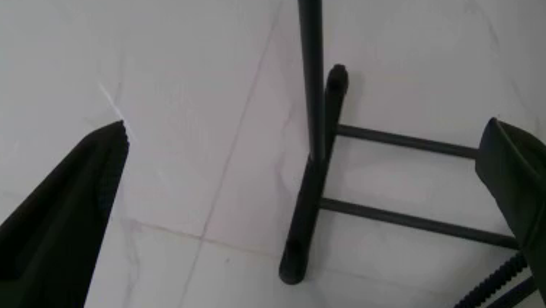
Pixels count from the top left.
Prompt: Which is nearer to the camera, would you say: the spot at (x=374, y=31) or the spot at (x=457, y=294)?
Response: The spot at (x=457, y=294).

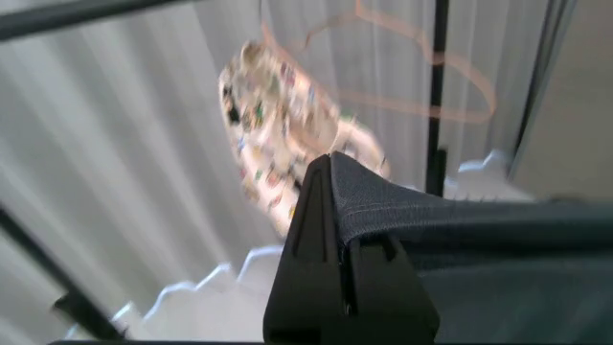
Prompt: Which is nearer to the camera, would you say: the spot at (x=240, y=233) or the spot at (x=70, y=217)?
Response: The spot at (x=70, y=217).

